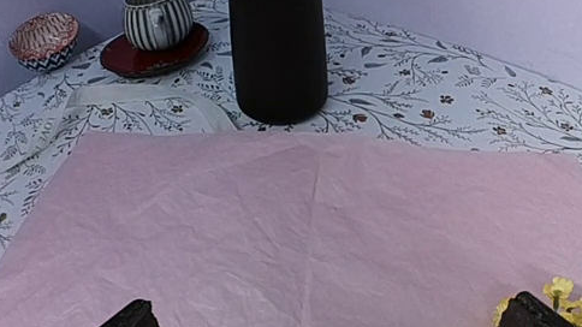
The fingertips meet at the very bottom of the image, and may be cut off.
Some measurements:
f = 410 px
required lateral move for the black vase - left
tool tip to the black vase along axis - 29.0 cm
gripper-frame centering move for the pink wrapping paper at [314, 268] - left by 0.9 cm, down by 13.1 cm
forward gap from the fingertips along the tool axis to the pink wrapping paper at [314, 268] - 14.4 cm
